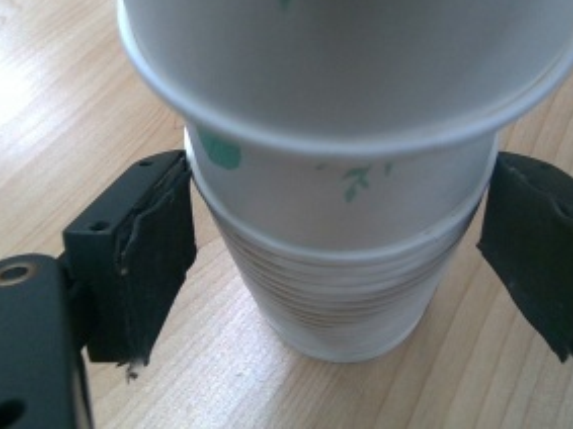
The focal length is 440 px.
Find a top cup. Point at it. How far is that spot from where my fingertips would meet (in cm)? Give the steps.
Where the fingertips would meet: at (351, 194), depth ~ 11.2 cm
Top cup: at (349, 49), depth ~ 4.4 cm
Forward = object depth - fingertip depth = 4.4 - 11.2 = -6.8 cm
Right of the fingertips ~ -0.6 cm
Down from the fingertips ~ -1.6 cm
Total distance = sqrt(forward**2 + right**2 + down**2) = sqrt((-6.8)**2 + (-0.6)**2 + (-1.6)**2) = 7.0 cm
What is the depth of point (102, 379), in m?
0.167
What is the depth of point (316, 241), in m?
0.075
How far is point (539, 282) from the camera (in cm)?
8.4
